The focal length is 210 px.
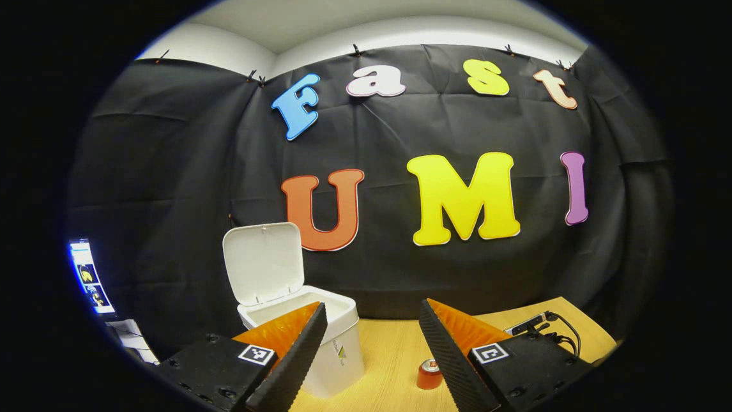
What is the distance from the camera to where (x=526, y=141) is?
0.526 m

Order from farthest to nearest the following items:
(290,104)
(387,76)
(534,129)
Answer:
1. (290,104)
2. (387,76)
3. (534,129)

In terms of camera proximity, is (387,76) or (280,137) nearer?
(387,76)

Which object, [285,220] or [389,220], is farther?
[285,220]

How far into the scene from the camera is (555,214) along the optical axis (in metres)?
0.441

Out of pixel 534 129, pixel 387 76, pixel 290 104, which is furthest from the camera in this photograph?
pixel 290 104

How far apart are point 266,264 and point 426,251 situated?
45.1 cm

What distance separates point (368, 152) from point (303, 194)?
0.289m

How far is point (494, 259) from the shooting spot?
0.533m

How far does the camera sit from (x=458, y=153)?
1.955 ft

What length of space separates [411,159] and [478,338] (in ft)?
2.030

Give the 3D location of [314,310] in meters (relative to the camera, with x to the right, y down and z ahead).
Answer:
(-0.038, 0.082, 0.123)

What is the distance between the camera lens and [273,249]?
41.2cm

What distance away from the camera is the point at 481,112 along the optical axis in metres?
0.581

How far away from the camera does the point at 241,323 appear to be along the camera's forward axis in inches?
25.28

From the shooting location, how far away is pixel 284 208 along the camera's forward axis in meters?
0.743

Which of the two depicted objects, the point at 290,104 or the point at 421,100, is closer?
the point at 421,100

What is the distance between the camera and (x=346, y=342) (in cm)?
31.7

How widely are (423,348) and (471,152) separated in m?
0.720

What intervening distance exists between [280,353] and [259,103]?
3.749 feet

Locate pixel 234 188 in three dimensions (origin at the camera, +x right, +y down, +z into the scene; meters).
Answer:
(-0.579, -0.099, 0.763)

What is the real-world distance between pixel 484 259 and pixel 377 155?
0.520 metres

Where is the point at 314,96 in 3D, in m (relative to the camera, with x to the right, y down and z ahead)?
(-0.229, -0.543, 0.752)
